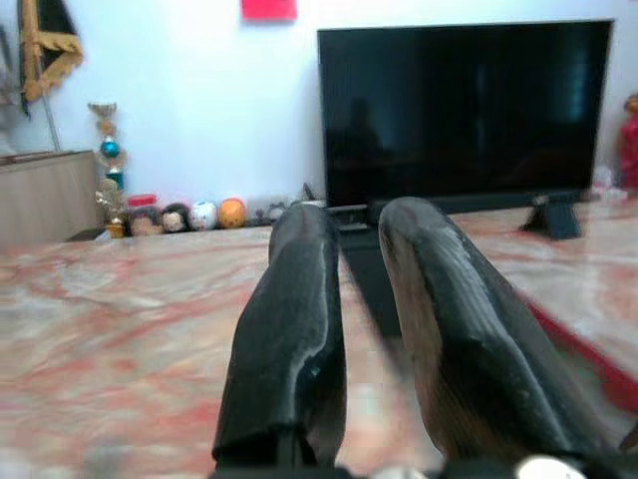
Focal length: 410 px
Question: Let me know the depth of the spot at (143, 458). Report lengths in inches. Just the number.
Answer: 11.0

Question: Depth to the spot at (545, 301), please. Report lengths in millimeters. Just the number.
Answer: 467

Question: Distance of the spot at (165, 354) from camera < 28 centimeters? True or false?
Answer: False

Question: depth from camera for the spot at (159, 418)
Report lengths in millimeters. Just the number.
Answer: 319

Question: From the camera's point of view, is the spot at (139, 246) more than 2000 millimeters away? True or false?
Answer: False

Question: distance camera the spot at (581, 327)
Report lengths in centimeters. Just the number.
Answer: 40.8

